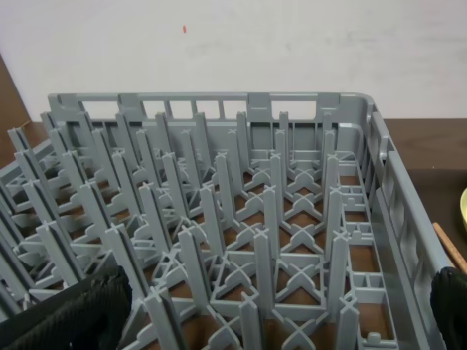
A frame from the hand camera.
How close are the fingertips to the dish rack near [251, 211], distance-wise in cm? about 28.0 cm
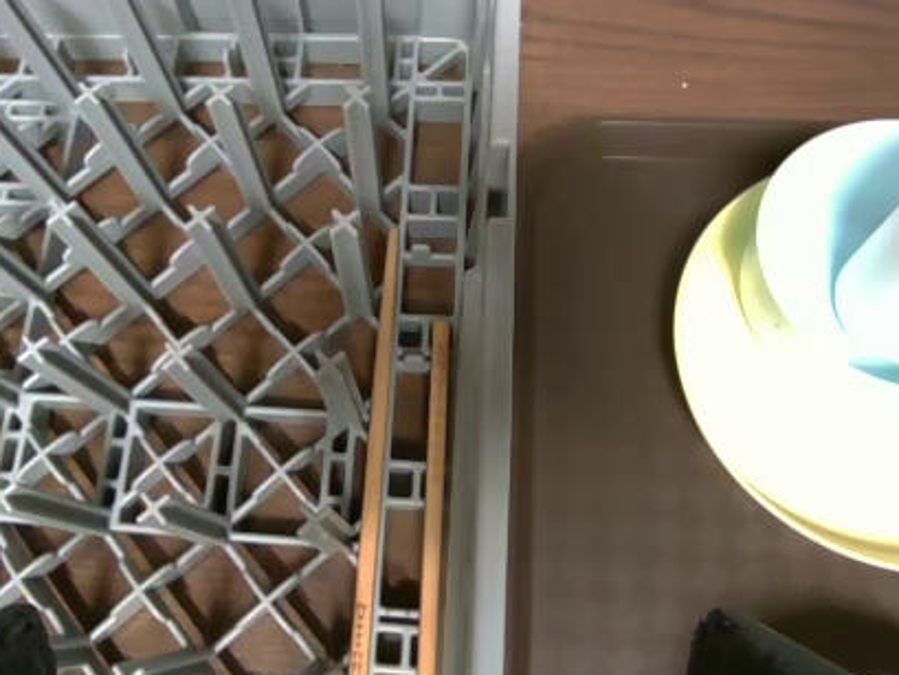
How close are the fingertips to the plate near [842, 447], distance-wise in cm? about 29.6 cm
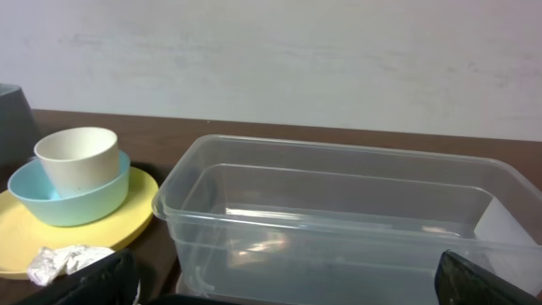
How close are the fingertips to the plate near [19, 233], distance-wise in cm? about 35.7 cm
